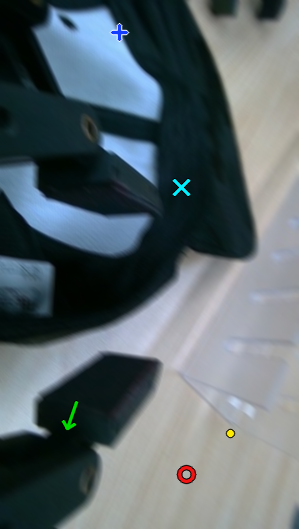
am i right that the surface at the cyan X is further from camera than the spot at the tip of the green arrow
Yes.
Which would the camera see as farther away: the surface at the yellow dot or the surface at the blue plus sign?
The surface at the yellow dot.
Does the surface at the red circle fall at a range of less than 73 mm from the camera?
No.
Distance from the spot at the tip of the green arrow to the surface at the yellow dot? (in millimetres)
~170 mm.
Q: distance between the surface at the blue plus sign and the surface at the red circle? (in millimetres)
~288 mm.
